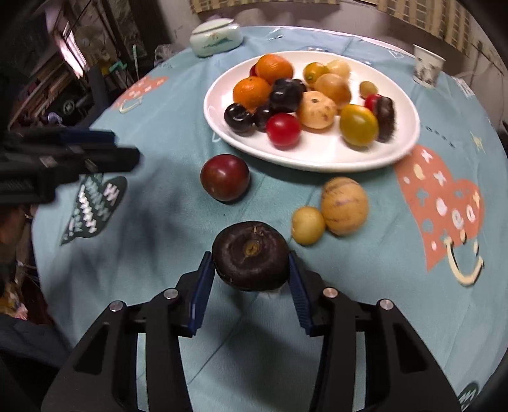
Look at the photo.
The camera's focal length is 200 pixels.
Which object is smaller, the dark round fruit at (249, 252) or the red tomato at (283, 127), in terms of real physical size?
the red tomato
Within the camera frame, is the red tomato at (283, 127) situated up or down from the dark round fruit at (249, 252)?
up
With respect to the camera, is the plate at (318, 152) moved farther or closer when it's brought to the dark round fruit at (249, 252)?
closer
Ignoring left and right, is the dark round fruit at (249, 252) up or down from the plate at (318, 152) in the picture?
down
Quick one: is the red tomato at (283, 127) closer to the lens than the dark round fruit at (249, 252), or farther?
farther
